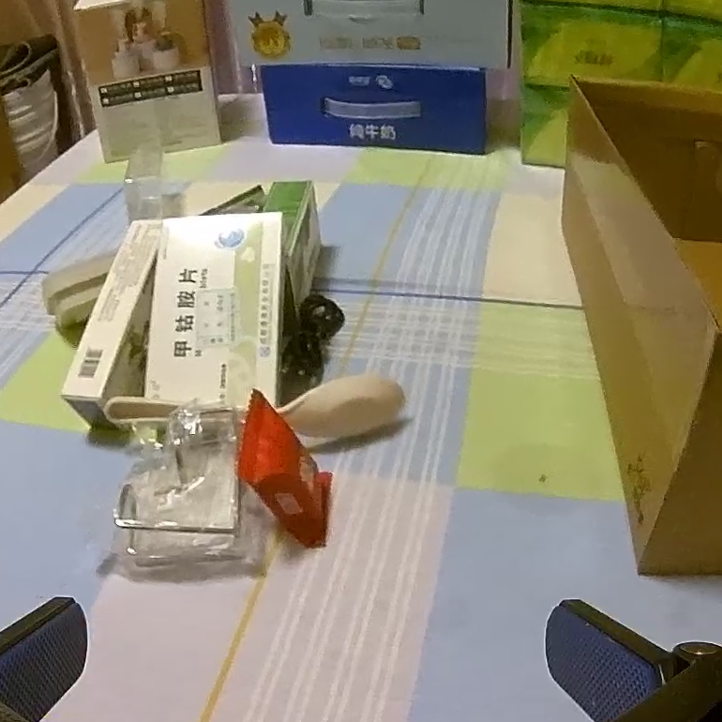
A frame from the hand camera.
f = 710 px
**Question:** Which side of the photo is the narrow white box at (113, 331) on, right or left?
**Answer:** left

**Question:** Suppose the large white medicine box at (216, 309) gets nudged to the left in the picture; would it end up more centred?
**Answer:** no

